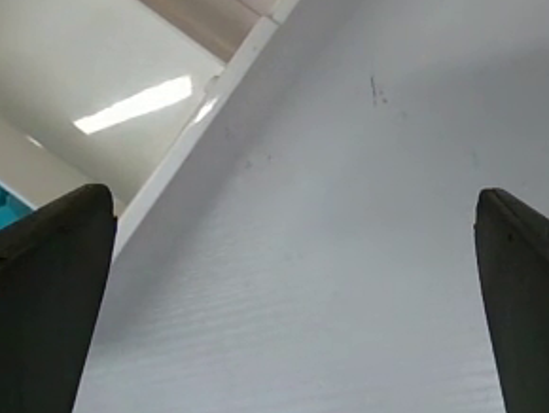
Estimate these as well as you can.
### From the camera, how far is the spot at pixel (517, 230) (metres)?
Maybe 0.118 metres.

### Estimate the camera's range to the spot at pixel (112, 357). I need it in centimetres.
36.4 centimetres from the camera.

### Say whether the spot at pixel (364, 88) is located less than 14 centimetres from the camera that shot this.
no

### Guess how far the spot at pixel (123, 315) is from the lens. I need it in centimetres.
Looks like 36.0 centimetres.

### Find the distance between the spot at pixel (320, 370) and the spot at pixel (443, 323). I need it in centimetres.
It comes to 6.1 centimetres.

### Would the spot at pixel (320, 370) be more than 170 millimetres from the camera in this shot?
yes

